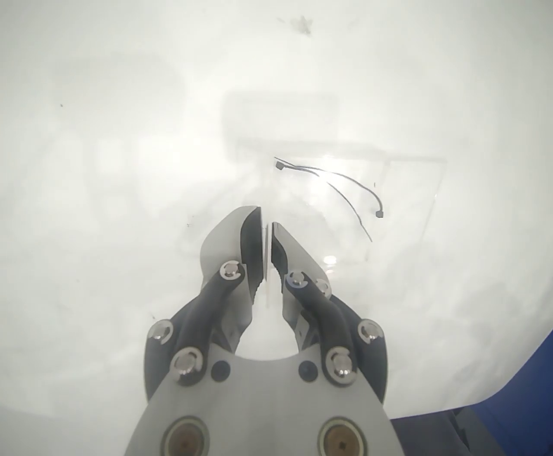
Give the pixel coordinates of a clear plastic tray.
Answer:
(432, 194)

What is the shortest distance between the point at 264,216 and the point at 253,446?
124mm

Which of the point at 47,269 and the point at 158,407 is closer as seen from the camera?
the point at 158,407

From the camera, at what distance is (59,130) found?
11.8 cm

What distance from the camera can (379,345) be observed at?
0.227 feet

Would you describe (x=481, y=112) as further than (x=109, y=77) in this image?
Yes

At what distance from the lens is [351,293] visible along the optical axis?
0.619 feet

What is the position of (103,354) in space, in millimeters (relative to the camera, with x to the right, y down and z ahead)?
(-157, 120, 185)

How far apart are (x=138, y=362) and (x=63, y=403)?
126 mm

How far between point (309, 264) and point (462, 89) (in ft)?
0.547

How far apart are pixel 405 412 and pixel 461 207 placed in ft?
1.051

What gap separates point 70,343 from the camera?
17.7 cm

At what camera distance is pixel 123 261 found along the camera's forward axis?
0.505ft

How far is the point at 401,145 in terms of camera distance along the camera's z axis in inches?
5.67

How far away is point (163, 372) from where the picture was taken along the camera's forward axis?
6.2 cm

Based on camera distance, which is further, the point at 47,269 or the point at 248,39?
the point at 47,269

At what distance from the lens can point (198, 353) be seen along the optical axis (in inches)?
2.38

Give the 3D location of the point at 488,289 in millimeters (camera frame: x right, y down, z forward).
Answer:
(242, 68, 210)
